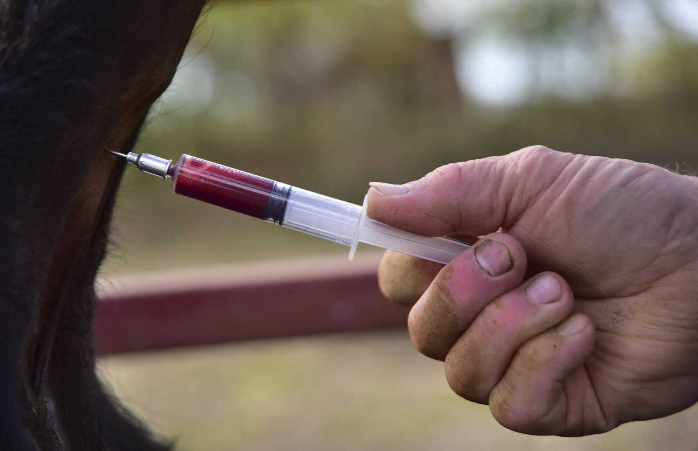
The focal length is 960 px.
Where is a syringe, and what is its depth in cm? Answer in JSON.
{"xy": [290, 206], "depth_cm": 35.3}
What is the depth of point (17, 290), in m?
0.28
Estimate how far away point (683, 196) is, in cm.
35.9
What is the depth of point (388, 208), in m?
0.35
